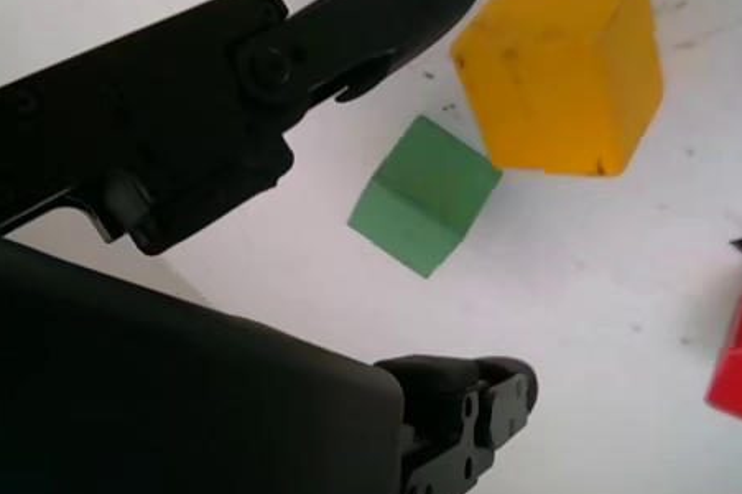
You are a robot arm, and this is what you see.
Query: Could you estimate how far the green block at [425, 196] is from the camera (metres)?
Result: roughly 0.289 m
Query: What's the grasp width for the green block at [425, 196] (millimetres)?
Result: roughly 49 mm
